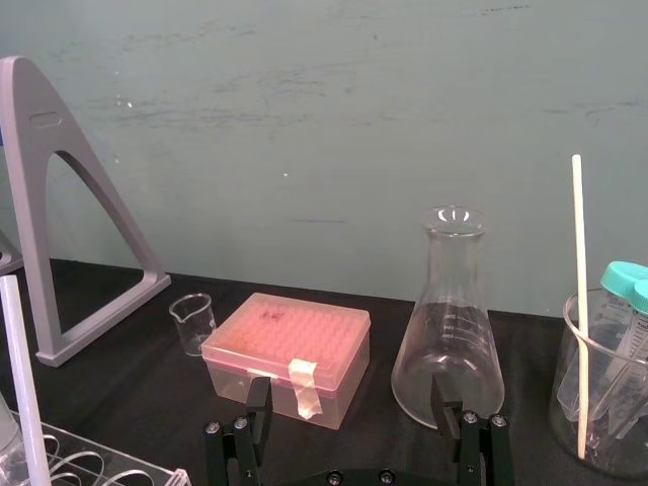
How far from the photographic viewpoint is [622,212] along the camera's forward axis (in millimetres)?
559

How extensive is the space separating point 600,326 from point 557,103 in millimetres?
389

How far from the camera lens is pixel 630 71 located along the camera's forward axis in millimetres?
486

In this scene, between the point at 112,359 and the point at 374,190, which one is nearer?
the point at 112,359

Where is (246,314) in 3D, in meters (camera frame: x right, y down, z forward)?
(-0.071, 0.057, 0.347)

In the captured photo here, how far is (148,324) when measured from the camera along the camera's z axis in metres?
0.442

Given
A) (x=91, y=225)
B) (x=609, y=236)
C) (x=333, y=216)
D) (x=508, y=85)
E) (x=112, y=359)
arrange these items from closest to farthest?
(x=112, y=359) → (x=508, y=85) → (x=609, y=236) → (x=333, y=216) → (x=91, y=225)

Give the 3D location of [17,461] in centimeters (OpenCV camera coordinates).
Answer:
(-17.8, 12.2, 22.7)

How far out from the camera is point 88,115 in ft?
2.673

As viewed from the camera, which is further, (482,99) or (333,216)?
(333,216)

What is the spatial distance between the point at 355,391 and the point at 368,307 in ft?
0.399

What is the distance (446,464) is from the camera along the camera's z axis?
0.263 metres

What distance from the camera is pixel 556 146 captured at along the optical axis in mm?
550

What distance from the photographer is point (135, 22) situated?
68.4 centimetres

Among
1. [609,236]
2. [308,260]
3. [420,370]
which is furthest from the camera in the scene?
[308,260]

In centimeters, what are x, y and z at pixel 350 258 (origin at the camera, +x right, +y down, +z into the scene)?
(4.3, 1.7, 75.3)

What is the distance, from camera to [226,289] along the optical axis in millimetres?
494

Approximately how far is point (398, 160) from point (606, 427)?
1.561 feet

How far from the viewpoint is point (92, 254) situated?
101.4 centimetres

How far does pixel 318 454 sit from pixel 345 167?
486mm

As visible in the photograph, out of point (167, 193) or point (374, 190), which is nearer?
point (374, 190)

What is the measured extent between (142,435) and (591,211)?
0.622 m

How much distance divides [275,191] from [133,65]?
34.8 centimetres
